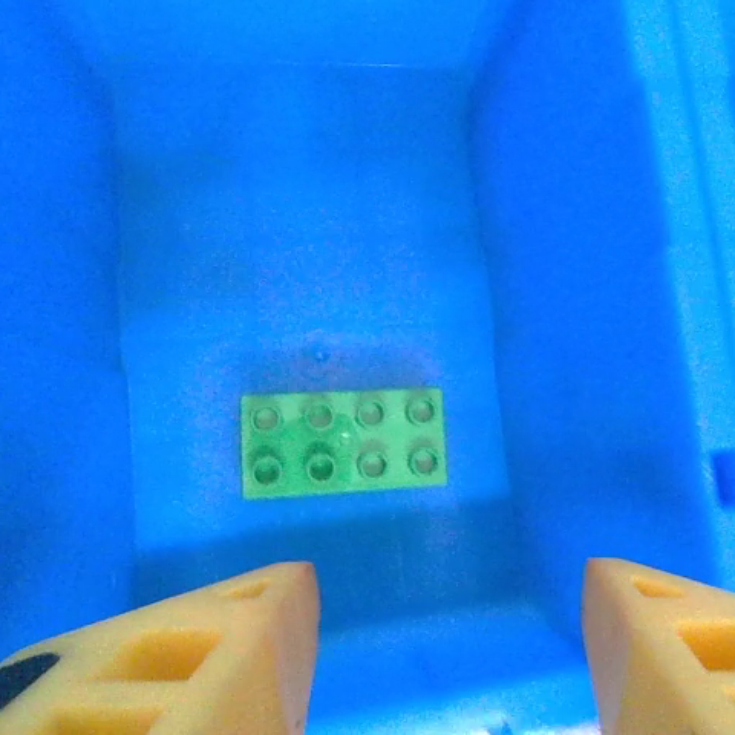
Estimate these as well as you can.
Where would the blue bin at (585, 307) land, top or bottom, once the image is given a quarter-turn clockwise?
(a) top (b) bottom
b
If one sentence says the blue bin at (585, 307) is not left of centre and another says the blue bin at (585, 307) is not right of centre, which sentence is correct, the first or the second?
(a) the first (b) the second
a
